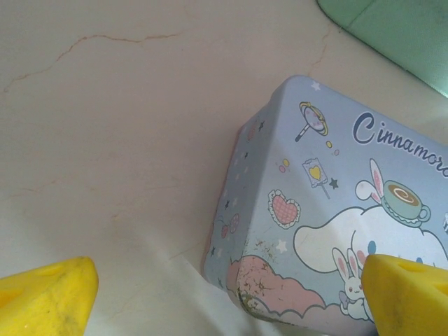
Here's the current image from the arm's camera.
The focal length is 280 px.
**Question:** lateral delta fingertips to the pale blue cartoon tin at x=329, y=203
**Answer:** right 5.3 cm

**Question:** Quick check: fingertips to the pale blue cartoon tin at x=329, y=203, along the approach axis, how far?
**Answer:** 5.2 cm

